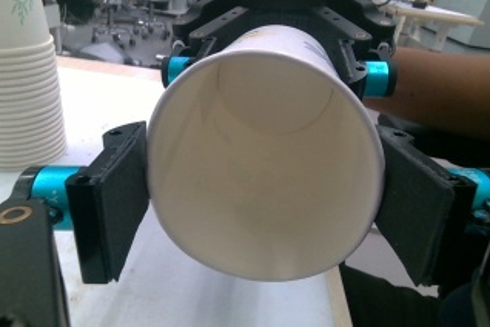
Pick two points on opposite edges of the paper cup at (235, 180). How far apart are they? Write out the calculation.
True size ≈ 6.1 cm
Edge pixels: (161, 224), (362, 107)
Size in the image = √((362 - 161)² + (224 - 107)²) = 233 px
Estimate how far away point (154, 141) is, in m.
0.094
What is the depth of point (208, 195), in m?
0.113
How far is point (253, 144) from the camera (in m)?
0.144
